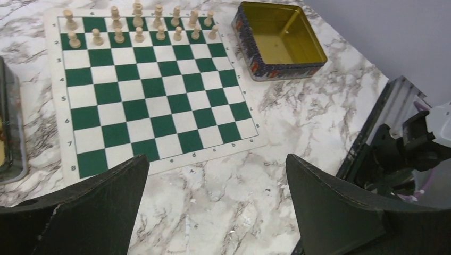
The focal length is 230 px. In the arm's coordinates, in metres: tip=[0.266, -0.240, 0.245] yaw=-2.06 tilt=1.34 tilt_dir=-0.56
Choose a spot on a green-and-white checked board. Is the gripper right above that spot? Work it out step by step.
Green-and-white checked board: at (152, 99)
Spot straight below the gripper: (177, 208)
Offset right in the image: about -0.059 m
Offset up in the image: about 0.177 m
Image right, in the arm's axes = (cos(yaw), sin(yaw)) = (cos(-2.06), sin(-2.06)) = (-0.470, -0.883)
Image up, in the arm's axes = (-sin(yaw), cos(yaw)) = (0.883, -0.470)
Move = offset right * image right + offset up * image up = -0.059 * (-0.470, -0.883) + 0.177 * (0.883, -0.470) = (0.184, -0.031) m
New position = tip + move = (0.266, -0.240) + (0.184, -0.031) = (0.450, -0.271) m
Length of the move = sqrt(0.184^2 + (-0.031)^2) = 0.187 m
Lined up (within 0.02 m)? 0.187 >= 0.02, so no
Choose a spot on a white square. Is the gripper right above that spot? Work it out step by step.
White square: at (82, 93)
Spot straight below the gripper: (177, 208)
Offset right in the image: about -0.167 m
Offset up in the image: about 0.167 m
Image right, in the arm's axes = (cos(yaw), sin(yaw)) = (cos(-2.06), sin(-2.06)) = (-0.470, -0.883)
Image up, in the arm's axes = (-sin(yaw), cos(yaw)) = (0.883, -0.470)
Move = offset right * image right + offset up * image up = -0.167 * (-0.470, -0.883) + 0.167 * (0.883, -0.470) = (0.226, 0.069) m
New position = tip + move = (0.266, -0.240) + (0.226, 0.069) = (0.492, -0.171) m
Length of the move = sqrt(0.226^2 + 0.069^2) = 0.236 m
Lined up (within 0.02 m)? 0.236 >= 0.02, so no
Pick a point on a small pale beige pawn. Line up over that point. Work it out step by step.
Small pale beige pawn: at (74, 42)
Spot straight below the gripper: (177, 208)
Offset right in the image: about -0.200 m
Offset up in the image: about 0.259 m
Image right, in the arm's axes = (cos(yaw), sin(yaw)) = (cos(-2.06), sin(-2.06)) = (-0.470, -0.883)
Image up, in the arm's axes = (-sin(yaw), cos(yaw)) = (0.883, -0.470)
Move = offset right * image right + offset up * image up = -0.200 * (-0.470, -0.883) + 0.259 * (0.883, -0.470) = (0.323, 0.055) m
New position = tip + move = (0.266, -0.240) + (0.323, 0.055) = (0.589, -0.185) m
Length of the move = sqrt(0.323^2 + 0.055^2) = 0.328 m
Already lined up (within 0.02 m)? 0.328 >= 0.02, so no
